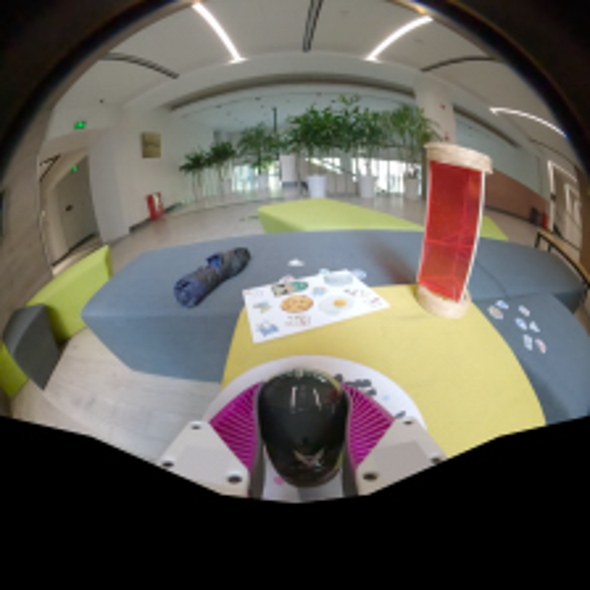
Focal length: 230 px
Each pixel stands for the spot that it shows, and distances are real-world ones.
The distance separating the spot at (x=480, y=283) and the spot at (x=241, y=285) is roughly 0.630 meters.
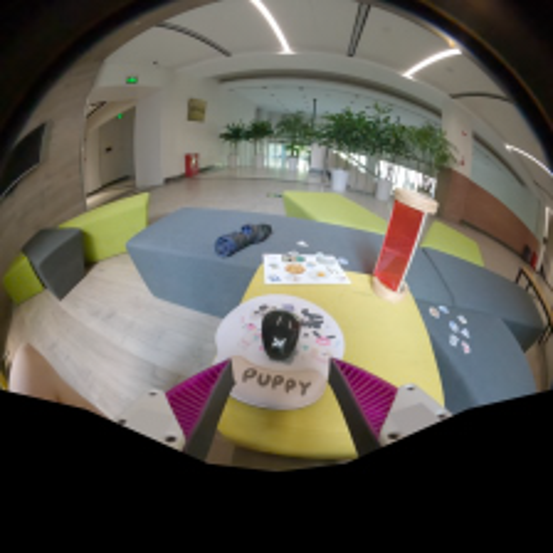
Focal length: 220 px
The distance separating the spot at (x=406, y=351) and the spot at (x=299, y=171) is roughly 5.995 meters.
